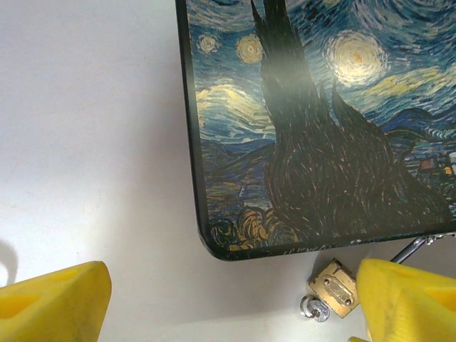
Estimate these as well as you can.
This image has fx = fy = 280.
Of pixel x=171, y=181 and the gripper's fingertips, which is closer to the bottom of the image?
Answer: The gripper's fingertips.
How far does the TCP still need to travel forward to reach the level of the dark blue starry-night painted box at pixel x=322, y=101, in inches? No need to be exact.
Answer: Approx. 3 in.
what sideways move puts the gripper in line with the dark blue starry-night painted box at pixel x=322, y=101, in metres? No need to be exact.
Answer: 0.05 m to the right.
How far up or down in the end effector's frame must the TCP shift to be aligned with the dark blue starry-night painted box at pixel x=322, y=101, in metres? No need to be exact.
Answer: 0.04 m up.
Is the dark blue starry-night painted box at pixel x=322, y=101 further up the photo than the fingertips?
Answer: Yes.
